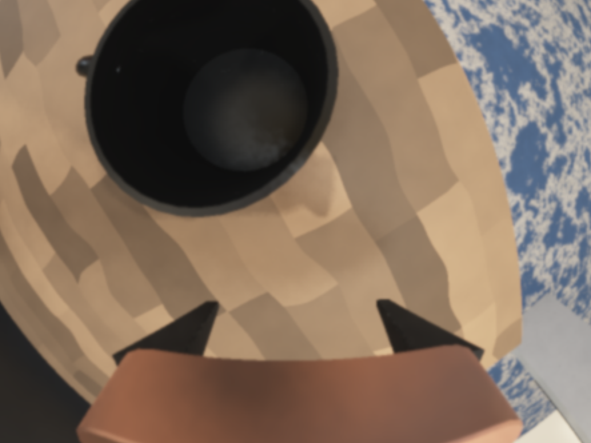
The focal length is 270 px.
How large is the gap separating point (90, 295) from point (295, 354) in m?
0.203

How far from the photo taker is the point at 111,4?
12.6cm

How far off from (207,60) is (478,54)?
1042 mm

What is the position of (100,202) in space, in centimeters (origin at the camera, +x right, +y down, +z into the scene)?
(-15.3, -1.6, 17.5)

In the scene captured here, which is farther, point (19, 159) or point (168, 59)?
point (19, 159)

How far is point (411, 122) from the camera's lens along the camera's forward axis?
163mm

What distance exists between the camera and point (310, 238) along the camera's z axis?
0.613ft

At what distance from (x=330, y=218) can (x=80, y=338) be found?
30.2 centimetres

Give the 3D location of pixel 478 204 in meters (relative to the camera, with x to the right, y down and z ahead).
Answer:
(0.146, -0.014, 0.182)

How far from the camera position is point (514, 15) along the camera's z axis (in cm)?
62.1

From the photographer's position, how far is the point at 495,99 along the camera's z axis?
746 millimetres

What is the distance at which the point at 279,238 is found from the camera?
0.186 metres

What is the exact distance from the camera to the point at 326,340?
0.709 feet

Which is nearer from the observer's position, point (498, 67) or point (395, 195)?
point (395, 195)

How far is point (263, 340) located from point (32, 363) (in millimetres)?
443

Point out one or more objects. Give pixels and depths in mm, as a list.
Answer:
- mug (210, 90): 151 mm

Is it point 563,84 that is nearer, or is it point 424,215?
point 424,215

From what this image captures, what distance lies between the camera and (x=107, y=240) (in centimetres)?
18.4
